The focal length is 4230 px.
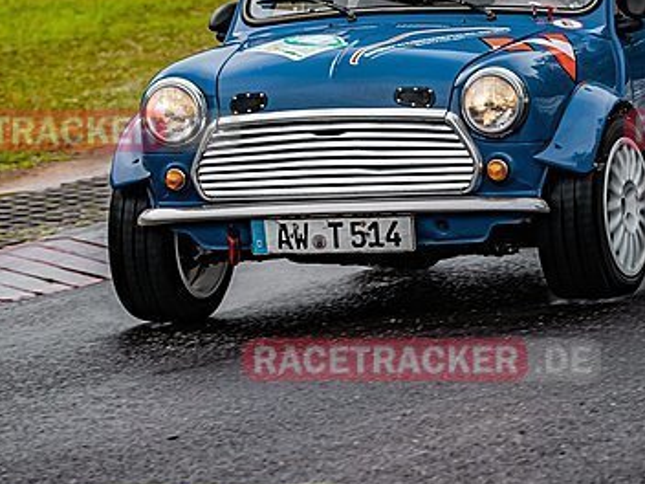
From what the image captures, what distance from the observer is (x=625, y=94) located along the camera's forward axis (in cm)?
1644

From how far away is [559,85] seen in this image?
15663 mm

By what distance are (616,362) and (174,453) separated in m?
2.04

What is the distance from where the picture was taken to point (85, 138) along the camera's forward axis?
26.4 meters

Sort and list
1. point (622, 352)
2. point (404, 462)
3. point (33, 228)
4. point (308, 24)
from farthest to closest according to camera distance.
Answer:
point (33, 228)
point (308, 24)
point (622, 352)
point (404, 462)

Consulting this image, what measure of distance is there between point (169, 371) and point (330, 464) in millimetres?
2968

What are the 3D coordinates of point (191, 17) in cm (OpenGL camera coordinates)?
(-111, 189, -3570)

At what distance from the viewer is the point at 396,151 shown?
15409 millimetres

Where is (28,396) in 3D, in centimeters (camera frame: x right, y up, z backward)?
(-99, -52, -1434)

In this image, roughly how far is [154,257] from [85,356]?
75cm

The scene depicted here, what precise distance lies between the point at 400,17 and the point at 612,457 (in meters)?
5.47

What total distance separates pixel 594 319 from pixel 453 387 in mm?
1706

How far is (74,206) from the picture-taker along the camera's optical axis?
21991mm

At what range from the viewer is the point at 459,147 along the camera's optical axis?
50.3 ft

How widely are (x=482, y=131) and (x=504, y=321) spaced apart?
742 mm

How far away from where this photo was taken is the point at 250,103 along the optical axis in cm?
1584

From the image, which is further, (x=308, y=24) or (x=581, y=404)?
(x=308, y=24)

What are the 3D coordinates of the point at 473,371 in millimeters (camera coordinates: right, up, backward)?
(503, -430, -14071)

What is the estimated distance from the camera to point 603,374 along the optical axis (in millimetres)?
13577

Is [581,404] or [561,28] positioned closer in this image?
[581,404]

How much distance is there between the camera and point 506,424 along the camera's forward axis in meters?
12.6

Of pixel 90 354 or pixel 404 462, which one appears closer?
pixel 404 462

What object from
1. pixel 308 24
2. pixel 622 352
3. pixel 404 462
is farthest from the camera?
pixel 308 24
